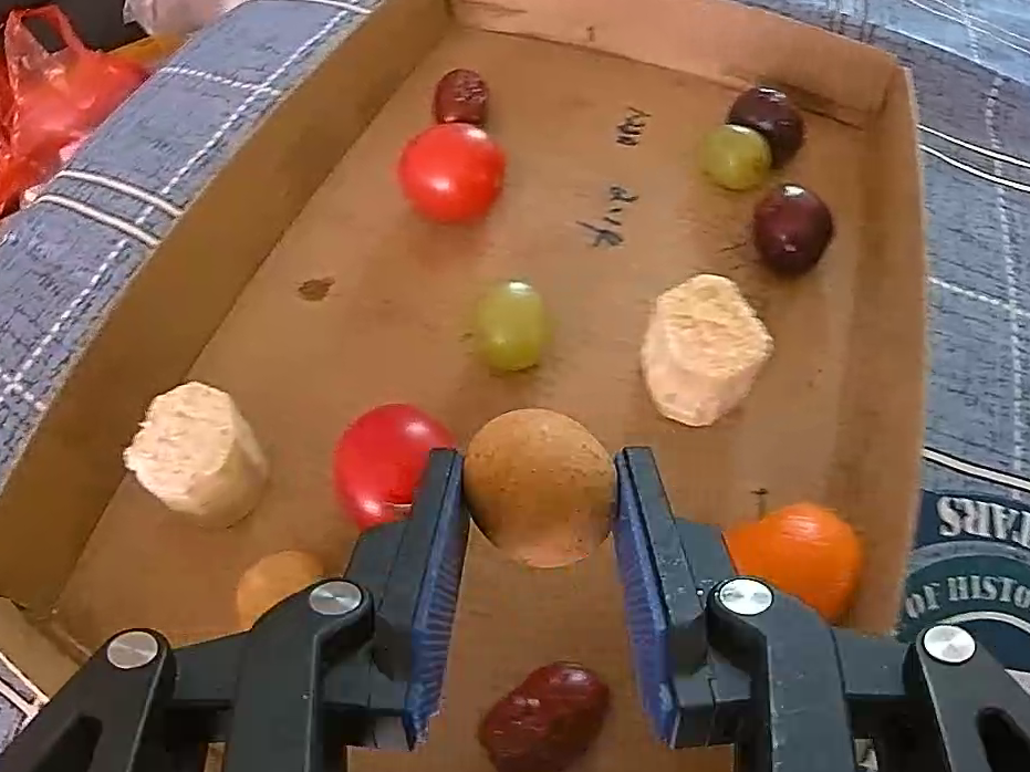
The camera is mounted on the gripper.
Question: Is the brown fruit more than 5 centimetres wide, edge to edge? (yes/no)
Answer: No

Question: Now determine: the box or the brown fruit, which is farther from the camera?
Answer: box

